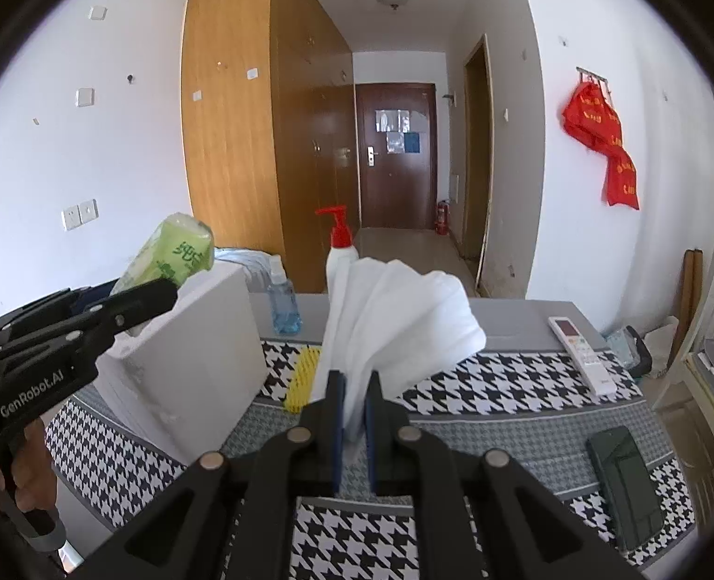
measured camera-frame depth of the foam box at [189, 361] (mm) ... 218
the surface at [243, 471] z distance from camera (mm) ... 63
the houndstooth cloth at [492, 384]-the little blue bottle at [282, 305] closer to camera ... houndstooth cloth
